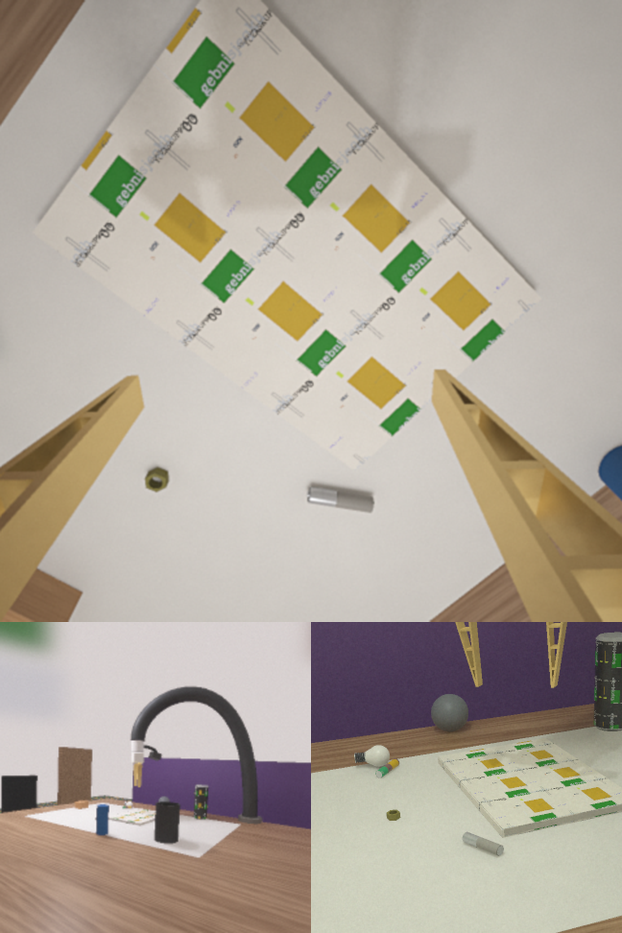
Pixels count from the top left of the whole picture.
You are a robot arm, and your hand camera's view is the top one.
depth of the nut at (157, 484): 272 mm
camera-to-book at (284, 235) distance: 217 mm
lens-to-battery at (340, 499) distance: 274 mm
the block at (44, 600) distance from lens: 281 mm
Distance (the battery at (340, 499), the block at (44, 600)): 208 mm
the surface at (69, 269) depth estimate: 229 mm
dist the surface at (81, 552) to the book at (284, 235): 262 mm
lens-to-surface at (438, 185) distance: 222 mm
